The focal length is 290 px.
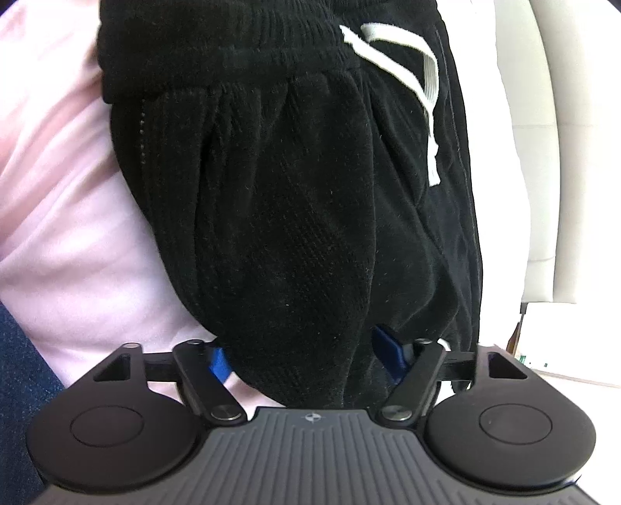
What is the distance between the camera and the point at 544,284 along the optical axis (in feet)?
3.429

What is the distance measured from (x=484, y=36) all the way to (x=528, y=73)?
0.340m

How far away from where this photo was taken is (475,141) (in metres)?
0.431

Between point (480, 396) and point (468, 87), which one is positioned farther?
point (468, 87)

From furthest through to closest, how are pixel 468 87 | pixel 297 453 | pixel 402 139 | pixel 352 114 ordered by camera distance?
pixel 468 87 → pixel 402 139 → pixel 352 114 → pixel 297 453

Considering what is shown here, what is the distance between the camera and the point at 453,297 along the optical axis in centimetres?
29.9

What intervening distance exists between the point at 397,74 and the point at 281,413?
0.891 ft

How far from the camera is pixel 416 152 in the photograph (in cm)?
26.0

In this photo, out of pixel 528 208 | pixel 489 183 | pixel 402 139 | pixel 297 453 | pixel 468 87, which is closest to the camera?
pixel 297 453

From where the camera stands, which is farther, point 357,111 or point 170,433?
point 357,111

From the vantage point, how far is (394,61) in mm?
217

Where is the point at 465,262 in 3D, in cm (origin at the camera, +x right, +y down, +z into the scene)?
(28.6, 1.0, 49.5)

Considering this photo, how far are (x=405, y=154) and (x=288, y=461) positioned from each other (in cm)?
25.1

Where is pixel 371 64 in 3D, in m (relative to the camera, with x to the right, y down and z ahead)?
(0.048, -0.163, 0.202)

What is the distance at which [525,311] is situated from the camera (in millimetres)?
1314

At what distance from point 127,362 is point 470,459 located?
3.99 inches

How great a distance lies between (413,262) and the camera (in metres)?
0.247

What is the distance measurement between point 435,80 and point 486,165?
0.324m

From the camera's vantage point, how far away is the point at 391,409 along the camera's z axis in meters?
0.062

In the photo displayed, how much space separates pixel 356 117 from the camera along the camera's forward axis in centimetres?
16.4

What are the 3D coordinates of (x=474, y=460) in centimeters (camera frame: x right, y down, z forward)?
(3.2, 4.0, 4.0)

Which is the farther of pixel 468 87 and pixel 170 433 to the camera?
pixel 468 87

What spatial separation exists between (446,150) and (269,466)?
0.395 metres
